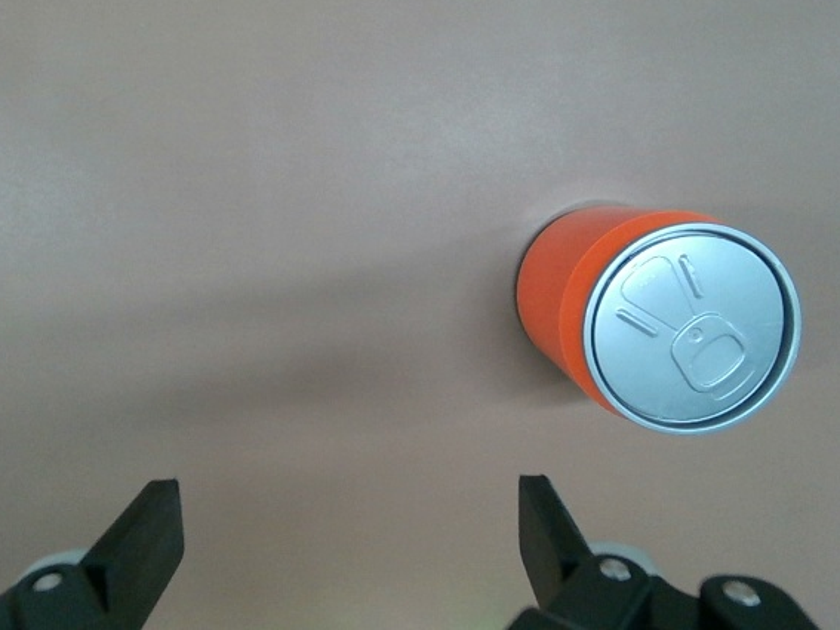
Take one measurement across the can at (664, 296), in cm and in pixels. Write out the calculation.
True size ≈ 16.3 cm
Endpoints: (611, 409), (704, 215)
Size in the image = √((704 - 611)² + (409 - 215)²) = 215 px
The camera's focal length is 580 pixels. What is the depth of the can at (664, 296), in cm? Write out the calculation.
Distance from the camera = focal length × true size / size in the image = 580 × 16.3 / 215 = 44.0 cm
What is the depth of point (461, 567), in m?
0.687
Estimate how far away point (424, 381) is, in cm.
65.3
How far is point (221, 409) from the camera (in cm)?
66.1
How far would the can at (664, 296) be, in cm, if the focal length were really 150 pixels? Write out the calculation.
Distance from the camera = focal length × true size / size in the image = 150 × 16.3 / 215 = 11.4 cm
